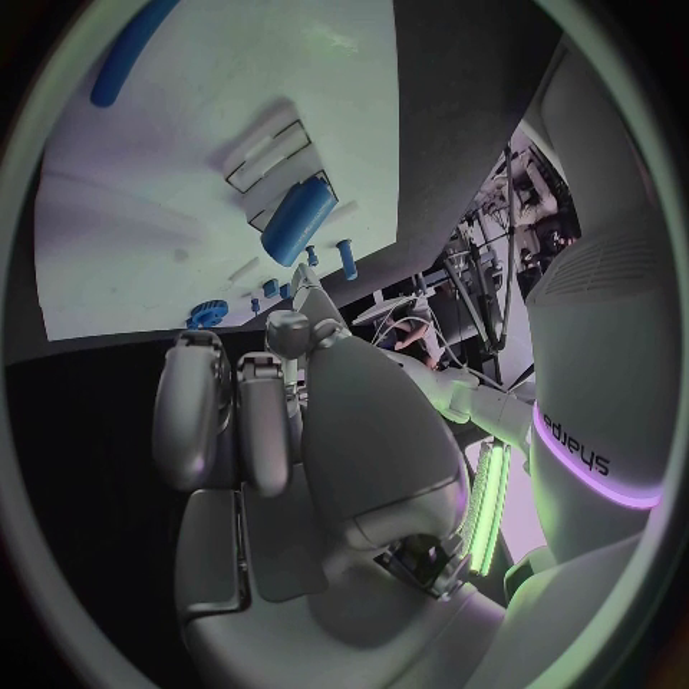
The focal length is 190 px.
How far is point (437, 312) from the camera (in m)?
1.414
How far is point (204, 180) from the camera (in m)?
0.093
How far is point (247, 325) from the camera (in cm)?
45.7
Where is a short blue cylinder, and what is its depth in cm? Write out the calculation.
Position in the image: (305, 207)
Opposite edges: (271, 256), (324, 181)
Span in pixels = √((324 − 271)² + (256 − 181)²) = 92 px
Actual span ≈ 5.8 cm
Distance from the camera = focal length × actual span / span in pixels = 190 × 5.8 / 92 = 12.0 cm
